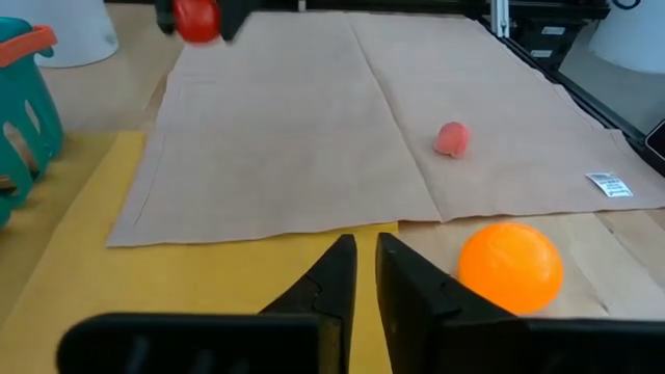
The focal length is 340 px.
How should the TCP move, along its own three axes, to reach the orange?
right by 82 millimeters, then down by 43 millimeters, then forward by 56 millimeters
